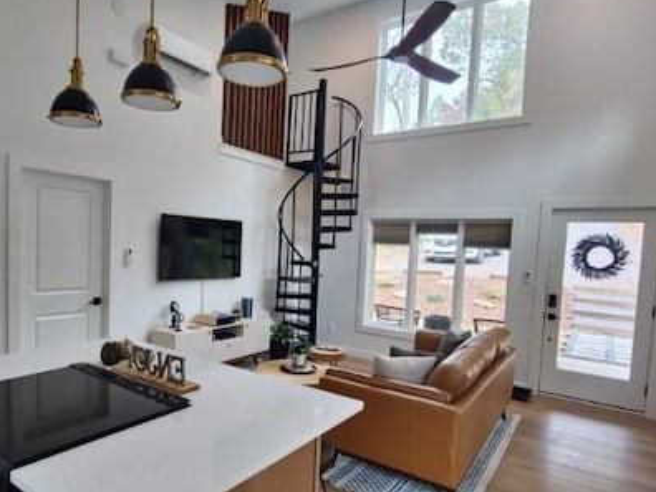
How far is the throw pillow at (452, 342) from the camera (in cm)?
392.2
